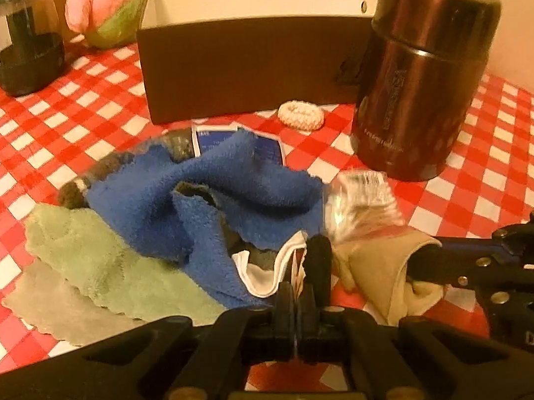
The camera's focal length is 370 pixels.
> With x increasing toward the image's left edge, which of the dark jar or the cream scrunchie has the smaller x?
The cream scrunchie
> Viewing this image upside down (turned, not mirrored), which side of the cream scrunchie is the brown steel flask on, left or right?
Left
> In a list sorted by increasing x-coordinate, would an object exactly at the image centre come before or after the brown steel flask?
Before
> Which way, right or left, should the green cloth located at (109,264) be pushed, as seen from the camera, to bring it to the middle of the picture?
Right
> Hit the green cloth located at (109,264) sideways toward the nearest side edge of the frame. Which way is that, right or left?
Left
> Which way should the camera pan to bring the dark jar to the middle of the frame: left or right?
Left
